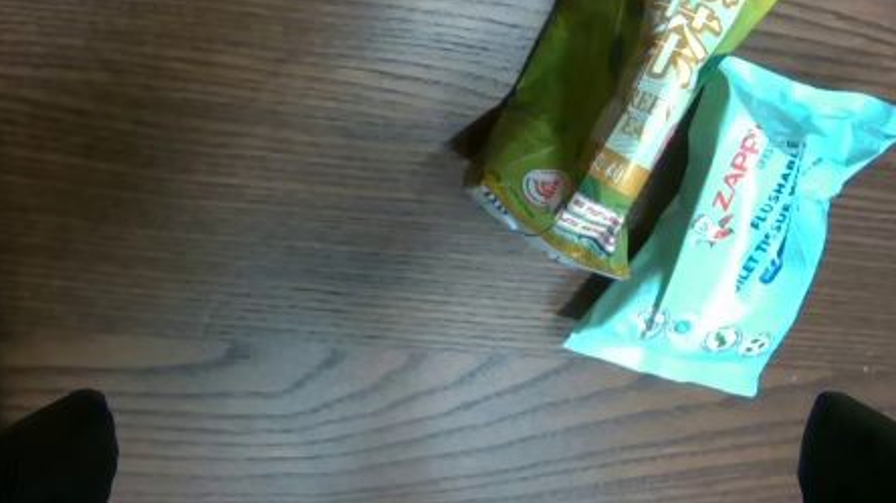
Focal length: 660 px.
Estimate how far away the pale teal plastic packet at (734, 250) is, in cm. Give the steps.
Physical span ≈ 11.6 cm
Opposite edges: (668, 377), (819, 89)
Span in pixels = √((819 - 668)² + (377 - 89)²) = 325 px
Depth = focal length · physical span / span in pixels = 660 · 11.6 / 325 = 23.6 cm
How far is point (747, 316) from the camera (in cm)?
23.2
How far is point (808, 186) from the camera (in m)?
0.223
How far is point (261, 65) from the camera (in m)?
0.221
